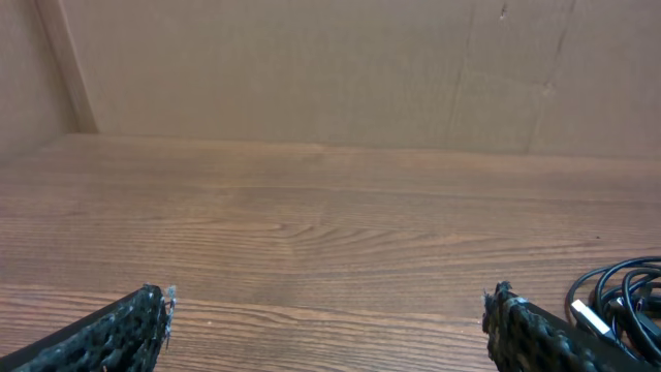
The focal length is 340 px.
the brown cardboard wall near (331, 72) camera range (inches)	22.2
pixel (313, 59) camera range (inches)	21.8
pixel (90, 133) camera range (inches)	25.7
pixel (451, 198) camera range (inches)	18.2
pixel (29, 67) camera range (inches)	22.8
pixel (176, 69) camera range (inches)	22.8
